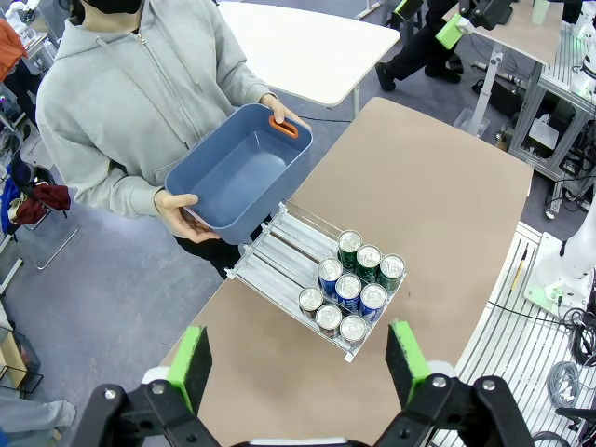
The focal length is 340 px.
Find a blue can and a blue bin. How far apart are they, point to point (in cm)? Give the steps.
Blue can: at (348, 286), depth ≈ 65.1 cm
Blue bin: at (251, 163), depth ≈ 76.1 cm
Gap across the image ≈ 33.6 cm
Depth gap = 76.1 − 65.1 = 11.0 cm
Distance = √(gap across the image² + depth gap²) = √(33.6² + 11.0²) = 35.4 cm
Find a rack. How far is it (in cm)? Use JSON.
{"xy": [277, 264], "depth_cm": 84.4}
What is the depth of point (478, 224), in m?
0.819
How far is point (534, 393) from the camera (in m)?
0.692
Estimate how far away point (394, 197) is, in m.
0.891
